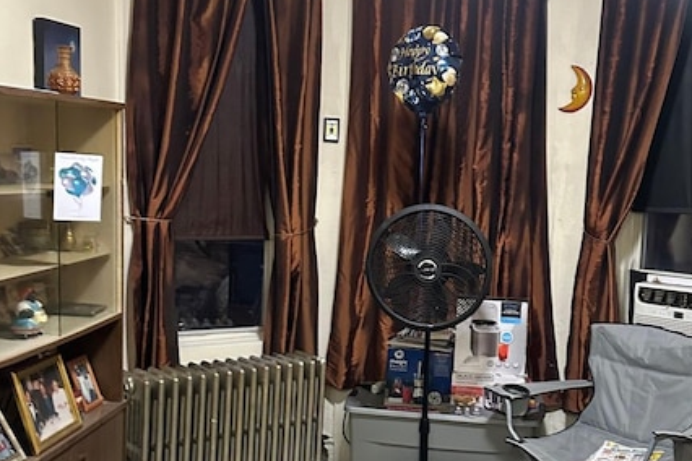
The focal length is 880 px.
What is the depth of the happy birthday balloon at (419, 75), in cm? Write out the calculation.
Endpoints: (424, 25), (424, 114)
Physical size ≈ 35.5 cm
Size in pixels = 114 - 25 = 89 px
Distance from the camera = focal length × physical size / size in pixels = 880 × 35.5 / 89 = 351.0 cm
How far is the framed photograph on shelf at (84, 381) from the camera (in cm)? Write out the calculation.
Endpoints: (74, 358), (93, 410)
Physical size ≈ 18.6 cm
Size in pixels = √((93 - 74)² + (410 - 358)²) = 55 px
Distance from the camera = focal length × physical size / size in pixels = 880 × 18.6 / 55 = 297.6 cm
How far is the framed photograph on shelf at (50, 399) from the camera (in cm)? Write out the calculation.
Endpoints: (33, 364), (58, 441)
Physical size ≈ 24.6 cm
Size in pixels = √((58 - 33)² + (441 - 364)²) = 81 px
Distance from the camera = focal length × physical size / size in pixels = 880 × 24.6 / 81 = 267.3 cm
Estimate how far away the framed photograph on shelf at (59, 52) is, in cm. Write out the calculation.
Endpoints: (56, 21), (56, 93)
Physical size ≈ 25.8 cm
Size in pixels = 93 - 21 = 72 px
Distance from the camera = focal length × physical size / size in pixels = 880 × 25.8 / 72 = 315.3 cm
